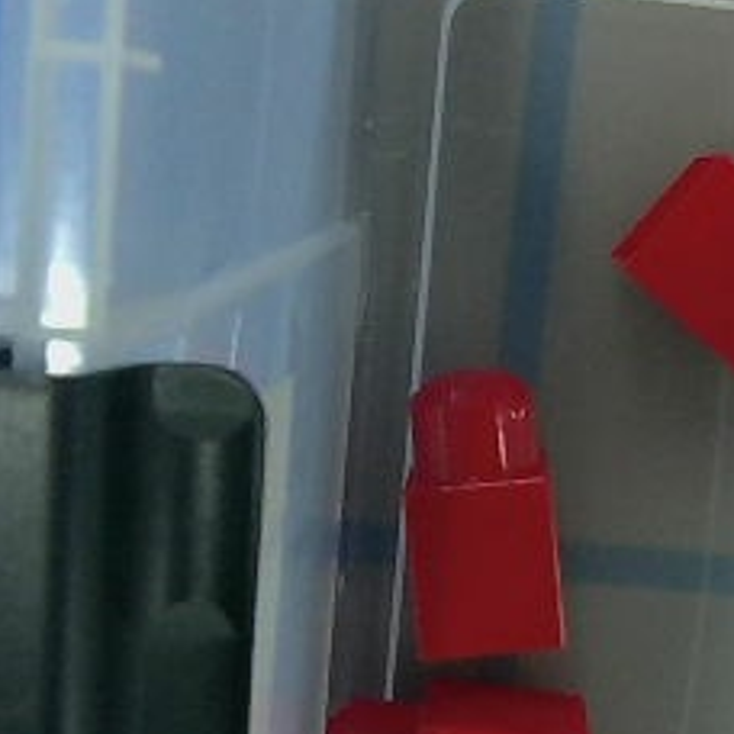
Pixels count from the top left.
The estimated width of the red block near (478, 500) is 30 mm.
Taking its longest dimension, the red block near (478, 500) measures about 61 mm.
